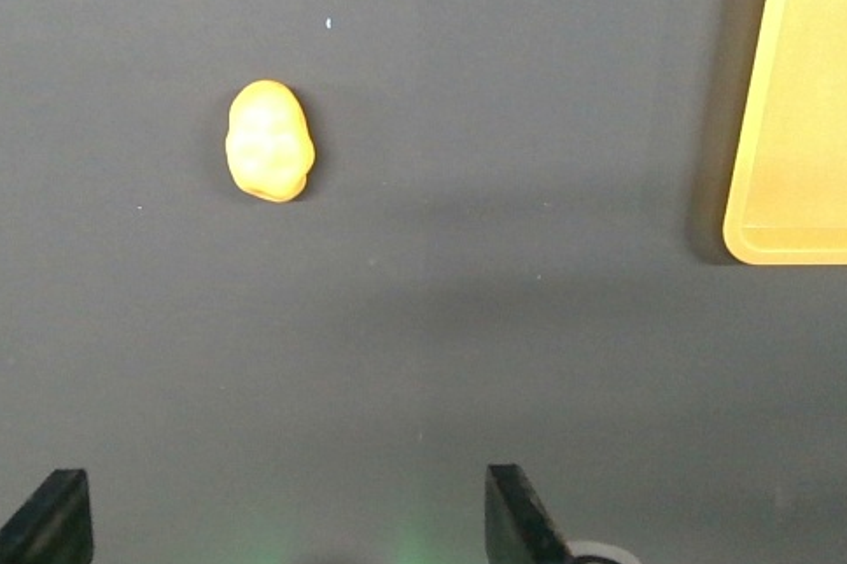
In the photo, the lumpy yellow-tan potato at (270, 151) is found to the left of the gripper.
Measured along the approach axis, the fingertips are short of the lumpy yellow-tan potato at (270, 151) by 357 mm.
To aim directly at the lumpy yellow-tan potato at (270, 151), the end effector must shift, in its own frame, up.
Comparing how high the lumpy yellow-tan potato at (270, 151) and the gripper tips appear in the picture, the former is higher.
